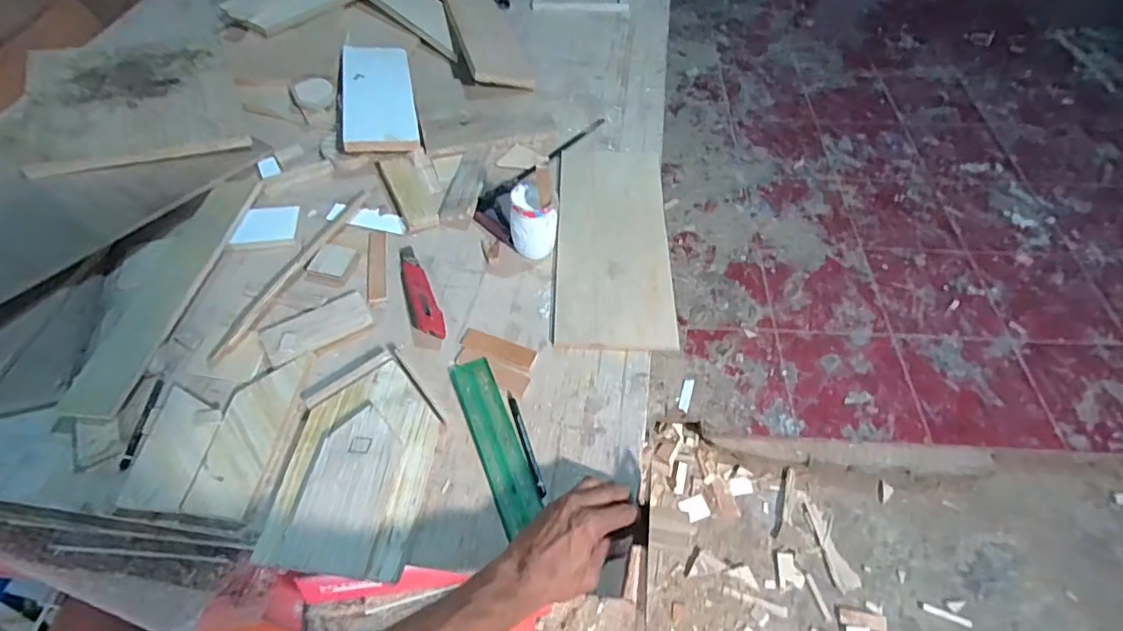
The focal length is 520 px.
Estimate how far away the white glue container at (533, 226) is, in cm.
70.5
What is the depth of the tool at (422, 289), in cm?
69.0
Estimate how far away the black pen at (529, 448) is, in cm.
58.5
